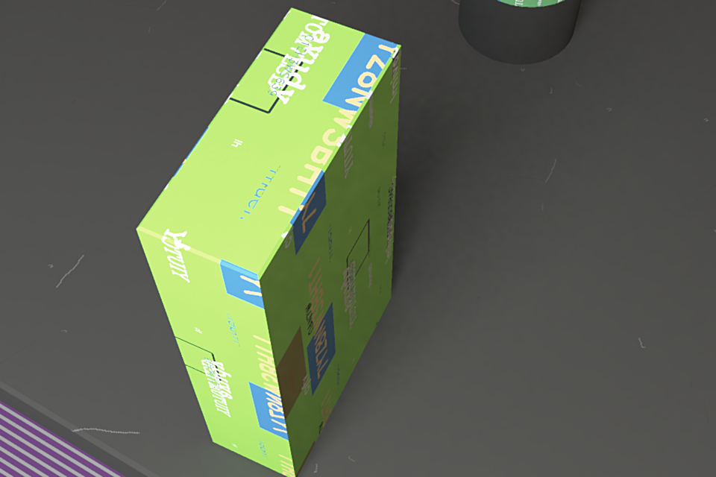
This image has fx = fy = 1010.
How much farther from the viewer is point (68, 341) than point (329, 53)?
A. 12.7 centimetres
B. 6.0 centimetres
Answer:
A
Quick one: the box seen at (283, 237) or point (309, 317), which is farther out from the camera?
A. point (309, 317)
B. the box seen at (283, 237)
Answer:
A
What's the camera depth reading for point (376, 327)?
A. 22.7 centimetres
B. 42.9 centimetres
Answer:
B
